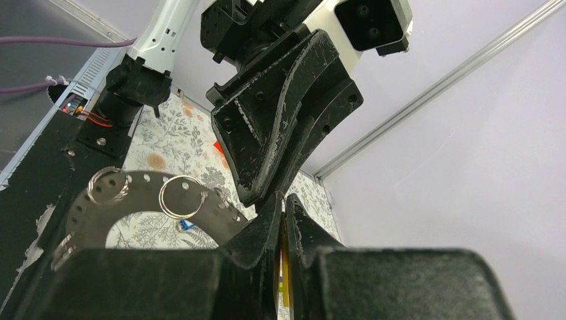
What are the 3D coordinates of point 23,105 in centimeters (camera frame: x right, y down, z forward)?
(-40.5, -9.0, 44.0)

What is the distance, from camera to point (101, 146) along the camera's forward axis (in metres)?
0.491

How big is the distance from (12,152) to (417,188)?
0.927m

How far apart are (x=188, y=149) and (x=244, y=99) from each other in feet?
1.666

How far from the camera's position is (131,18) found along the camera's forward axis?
0.719 metres

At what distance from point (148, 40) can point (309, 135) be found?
396mm

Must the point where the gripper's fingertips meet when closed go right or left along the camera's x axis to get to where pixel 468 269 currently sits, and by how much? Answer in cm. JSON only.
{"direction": "right", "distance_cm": 2.2}

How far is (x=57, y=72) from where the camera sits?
524 millimetres

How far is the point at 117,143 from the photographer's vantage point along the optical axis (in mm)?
520

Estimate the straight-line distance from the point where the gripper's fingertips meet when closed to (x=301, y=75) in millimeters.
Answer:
86

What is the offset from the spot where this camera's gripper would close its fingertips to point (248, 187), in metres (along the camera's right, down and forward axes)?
(-0.020, -0.005, 0.010)

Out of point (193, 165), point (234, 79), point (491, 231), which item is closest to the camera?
point (234, 79)

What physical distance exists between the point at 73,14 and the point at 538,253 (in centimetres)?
116.5

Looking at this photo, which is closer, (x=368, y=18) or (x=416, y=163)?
(x=368, y=18)

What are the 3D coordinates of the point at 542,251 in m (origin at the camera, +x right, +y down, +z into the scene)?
(0.555, 0.191, 0.618)

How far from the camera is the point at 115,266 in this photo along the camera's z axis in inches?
1.29

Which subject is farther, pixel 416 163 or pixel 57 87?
pixel 416 163

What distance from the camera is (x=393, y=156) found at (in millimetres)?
1000

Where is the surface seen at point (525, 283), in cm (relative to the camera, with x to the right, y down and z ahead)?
(51.6, 25.9, 61.4)

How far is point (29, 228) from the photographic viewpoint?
354mm

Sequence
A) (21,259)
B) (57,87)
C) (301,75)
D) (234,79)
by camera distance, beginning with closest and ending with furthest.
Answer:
1. (301,75)
2. (234,79)
3. (21,259)
4. (57,87)

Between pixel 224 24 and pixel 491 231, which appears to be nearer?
pixel 224 24

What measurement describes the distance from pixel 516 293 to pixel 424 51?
68.9 cm

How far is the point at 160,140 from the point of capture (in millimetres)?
621

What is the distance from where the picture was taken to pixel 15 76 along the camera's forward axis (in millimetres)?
458

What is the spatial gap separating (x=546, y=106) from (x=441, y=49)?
0.322m

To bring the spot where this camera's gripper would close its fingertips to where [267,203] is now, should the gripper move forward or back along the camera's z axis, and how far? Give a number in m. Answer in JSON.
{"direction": "back", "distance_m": 0.025}
